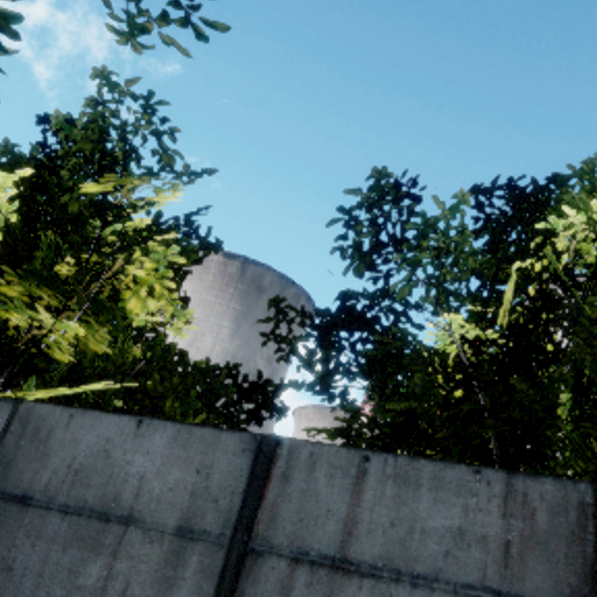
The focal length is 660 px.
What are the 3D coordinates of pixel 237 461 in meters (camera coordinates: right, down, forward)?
(-0.49, 1.45, 6.01)

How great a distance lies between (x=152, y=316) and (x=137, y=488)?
8763mm

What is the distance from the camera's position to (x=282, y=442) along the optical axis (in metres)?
5.92

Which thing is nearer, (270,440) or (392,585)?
(392,585)

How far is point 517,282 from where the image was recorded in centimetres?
1090

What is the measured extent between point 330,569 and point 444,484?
1118 millimetres

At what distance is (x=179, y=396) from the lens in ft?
43.8

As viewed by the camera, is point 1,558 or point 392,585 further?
point 1,558

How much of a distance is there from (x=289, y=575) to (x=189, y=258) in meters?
8.18

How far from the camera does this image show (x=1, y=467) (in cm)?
690

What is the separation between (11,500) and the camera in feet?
21.9

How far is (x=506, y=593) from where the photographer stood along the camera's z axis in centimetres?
470

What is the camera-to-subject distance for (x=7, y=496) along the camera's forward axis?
671 centimetres

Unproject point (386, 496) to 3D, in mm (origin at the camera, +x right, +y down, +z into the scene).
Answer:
(752, 1623, 5361)

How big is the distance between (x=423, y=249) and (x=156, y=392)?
5881 millimetres

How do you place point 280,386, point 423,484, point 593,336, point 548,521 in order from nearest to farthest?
point 548,521
point 423,484
point 593,336
point 280,386

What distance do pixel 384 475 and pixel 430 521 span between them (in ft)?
1.74

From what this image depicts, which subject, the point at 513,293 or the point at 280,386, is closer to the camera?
the point at 513,293

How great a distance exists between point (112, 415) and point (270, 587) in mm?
2348

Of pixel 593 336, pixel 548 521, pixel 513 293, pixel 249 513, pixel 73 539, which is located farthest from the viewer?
pixel 513 293

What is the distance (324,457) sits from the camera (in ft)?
18.8

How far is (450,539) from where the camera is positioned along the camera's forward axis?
198 inches

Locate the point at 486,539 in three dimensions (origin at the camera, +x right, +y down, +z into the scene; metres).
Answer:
(1.46, 1.86, 4.92)
